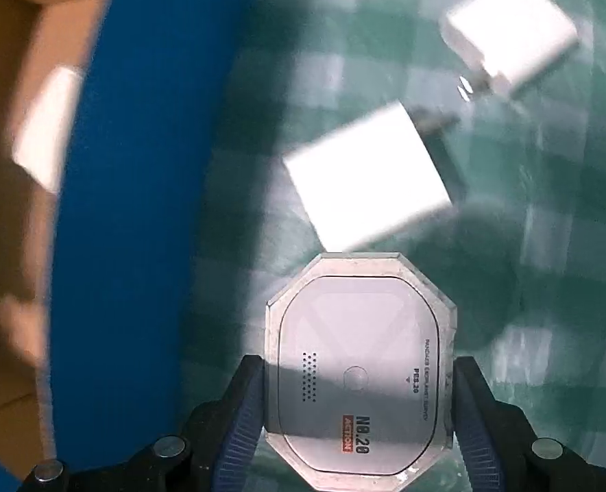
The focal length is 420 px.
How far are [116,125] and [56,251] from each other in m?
0.052

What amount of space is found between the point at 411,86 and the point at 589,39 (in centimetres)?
10.9

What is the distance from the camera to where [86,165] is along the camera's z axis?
0.133m

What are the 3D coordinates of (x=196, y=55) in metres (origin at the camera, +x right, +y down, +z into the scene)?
(-0.053, -0.091, 0.185)

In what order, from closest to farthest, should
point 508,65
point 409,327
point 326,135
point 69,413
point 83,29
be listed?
1. point 409,327
2. point 69,413
3. point 508,65
4. point 326,135
5. point 83,29

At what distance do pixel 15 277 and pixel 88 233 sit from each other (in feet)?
0.641

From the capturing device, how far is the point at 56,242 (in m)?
0.125

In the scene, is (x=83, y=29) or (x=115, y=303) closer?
(x=115, y=303)

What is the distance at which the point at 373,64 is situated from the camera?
204 millimetres

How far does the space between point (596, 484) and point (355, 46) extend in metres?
0.215

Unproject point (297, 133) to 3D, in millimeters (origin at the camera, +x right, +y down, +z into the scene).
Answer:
(-4, -58, 214)

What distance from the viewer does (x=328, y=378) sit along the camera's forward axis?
110mm

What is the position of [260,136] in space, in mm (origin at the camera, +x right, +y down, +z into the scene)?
(-23, -58, 219)

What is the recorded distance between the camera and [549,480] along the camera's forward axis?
5.8 cm

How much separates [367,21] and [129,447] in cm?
25.2

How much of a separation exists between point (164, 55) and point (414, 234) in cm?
14.3

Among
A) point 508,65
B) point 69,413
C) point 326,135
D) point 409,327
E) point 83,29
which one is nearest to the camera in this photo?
point 409,327

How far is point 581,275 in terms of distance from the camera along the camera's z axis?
7.05 inches

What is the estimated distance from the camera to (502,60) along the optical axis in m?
0.163

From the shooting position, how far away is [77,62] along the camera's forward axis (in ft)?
0.826

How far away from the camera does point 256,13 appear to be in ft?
0.719

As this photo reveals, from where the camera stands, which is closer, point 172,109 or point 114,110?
point 114,110

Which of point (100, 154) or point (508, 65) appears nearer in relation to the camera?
point (100, 154)
